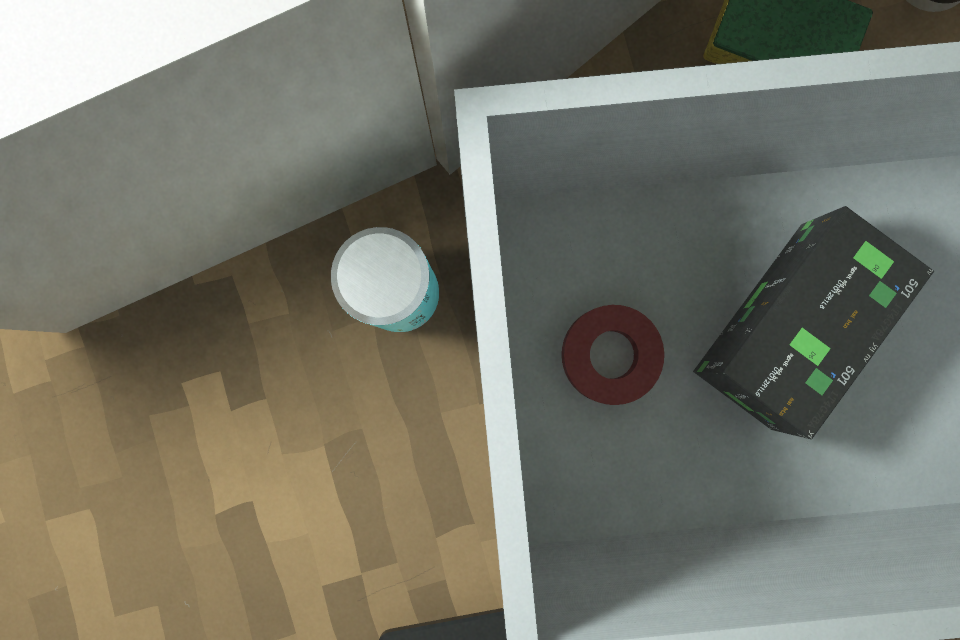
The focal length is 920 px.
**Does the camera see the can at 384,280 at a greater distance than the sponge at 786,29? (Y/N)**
N.

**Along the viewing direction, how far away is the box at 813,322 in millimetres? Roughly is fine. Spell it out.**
Five hundred forty-three millimetres.

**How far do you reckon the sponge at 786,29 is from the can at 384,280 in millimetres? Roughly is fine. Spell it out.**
Three hundred twenty-one millimetres.

